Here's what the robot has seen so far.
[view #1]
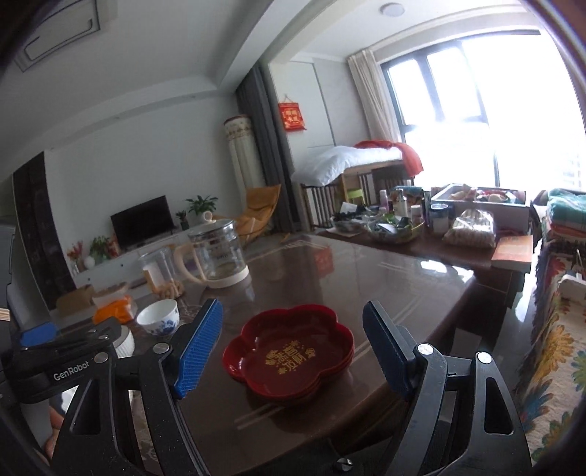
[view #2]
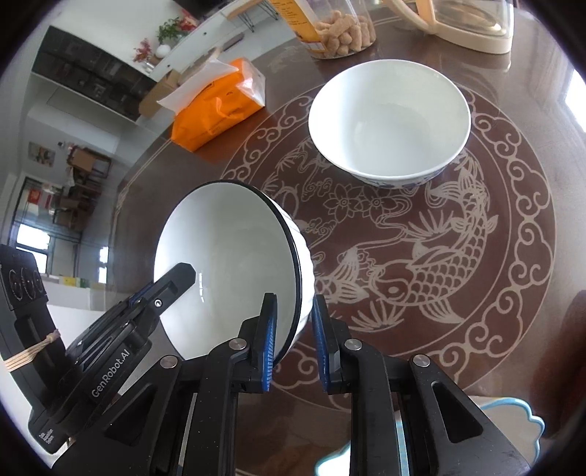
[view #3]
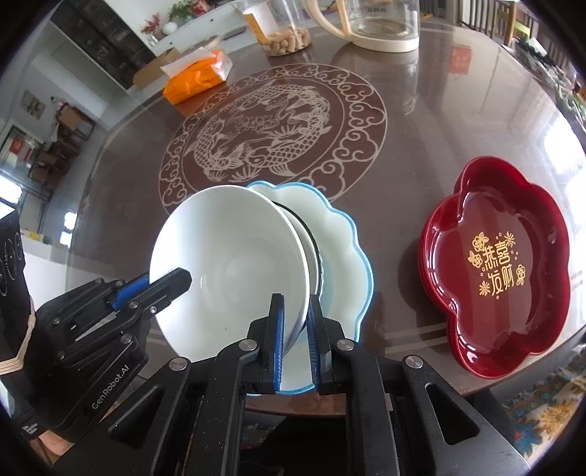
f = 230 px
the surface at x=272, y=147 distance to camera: 0.27 meters
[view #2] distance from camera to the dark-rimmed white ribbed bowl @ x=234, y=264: 0.14 meters
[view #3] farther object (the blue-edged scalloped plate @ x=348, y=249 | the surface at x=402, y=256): The surface at x=402, y=256
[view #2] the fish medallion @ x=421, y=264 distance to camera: 0.14 meters
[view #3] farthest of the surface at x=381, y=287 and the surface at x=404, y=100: The surface at x=404, y=100
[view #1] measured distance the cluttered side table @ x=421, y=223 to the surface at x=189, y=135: 3.14 meters
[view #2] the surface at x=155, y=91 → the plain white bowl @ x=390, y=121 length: 2.80 meters
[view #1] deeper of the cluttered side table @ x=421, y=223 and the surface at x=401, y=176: The surface at x=401, y=176
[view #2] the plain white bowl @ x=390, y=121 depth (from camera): 0.15 meters
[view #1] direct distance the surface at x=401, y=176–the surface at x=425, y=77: 1.56 meters
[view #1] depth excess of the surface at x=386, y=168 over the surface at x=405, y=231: 2.31 meters
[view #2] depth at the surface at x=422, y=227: 0.15 meters
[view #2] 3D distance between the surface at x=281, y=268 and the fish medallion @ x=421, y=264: 0.10 meters
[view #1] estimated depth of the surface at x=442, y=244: 0.68 meters
